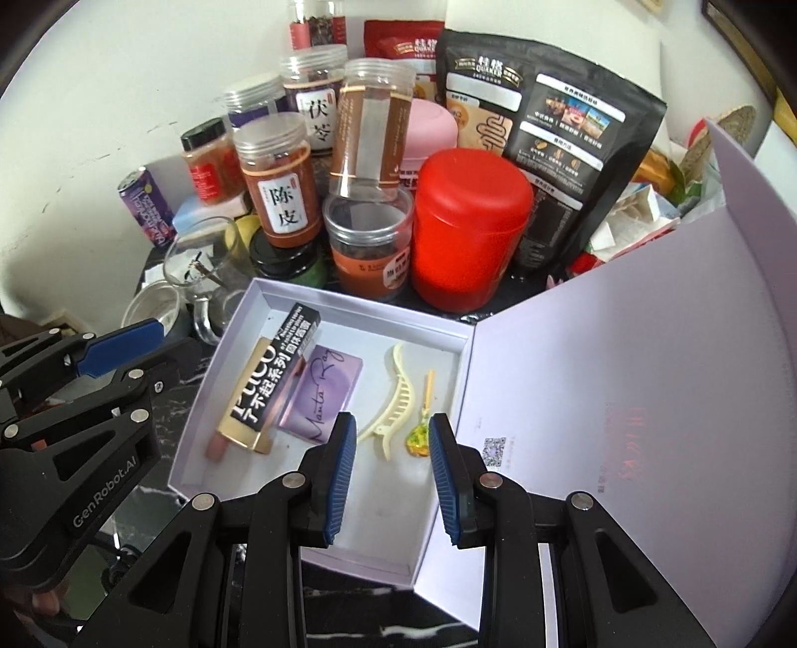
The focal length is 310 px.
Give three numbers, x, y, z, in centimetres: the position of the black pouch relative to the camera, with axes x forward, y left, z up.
[20.2, -14.2, 19.6]
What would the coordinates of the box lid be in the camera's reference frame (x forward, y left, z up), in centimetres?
[12.0, -11.3, -1.7]
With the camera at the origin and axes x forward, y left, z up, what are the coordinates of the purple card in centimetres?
[27.2, 6.2, -4.9]
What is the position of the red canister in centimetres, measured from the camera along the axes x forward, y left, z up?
[22.0, -5.8, 8.9]
